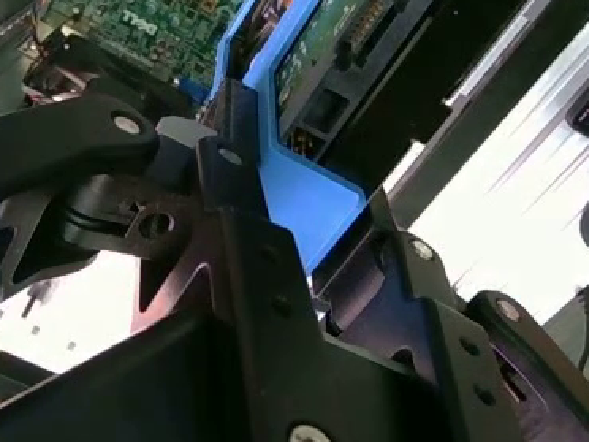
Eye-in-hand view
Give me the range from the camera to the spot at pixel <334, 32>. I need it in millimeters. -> 132 millimeters or so.
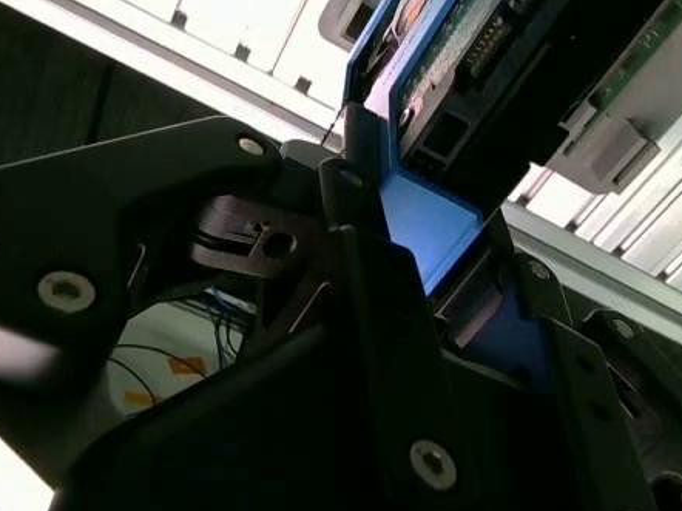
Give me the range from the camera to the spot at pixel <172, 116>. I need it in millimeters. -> 1278 millimeters or so.
